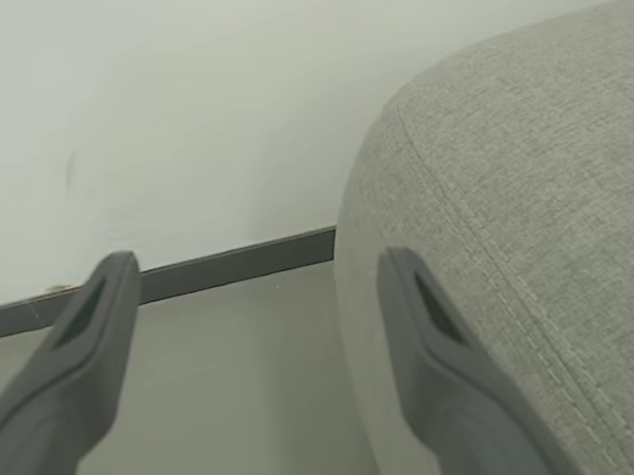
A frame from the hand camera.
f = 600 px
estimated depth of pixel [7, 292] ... 24.6 inches
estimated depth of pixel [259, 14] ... 20.0 inches
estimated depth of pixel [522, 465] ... 2.8 inches
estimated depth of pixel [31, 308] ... 25.5 inches
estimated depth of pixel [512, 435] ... 2.9 inches
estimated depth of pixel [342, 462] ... 20.5 inches
